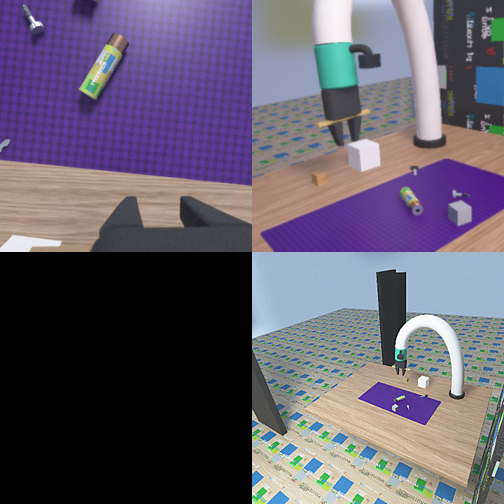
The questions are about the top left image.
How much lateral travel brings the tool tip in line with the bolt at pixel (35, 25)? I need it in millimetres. Maybe 112 millimetres to the left.
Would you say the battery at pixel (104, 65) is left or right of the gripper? That's left.
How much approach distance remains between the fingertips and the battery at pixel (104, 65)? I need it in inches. It's 3.8 inches.
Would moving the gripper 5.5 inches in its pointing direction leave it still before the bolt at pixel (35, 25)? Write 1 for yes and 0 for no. 0
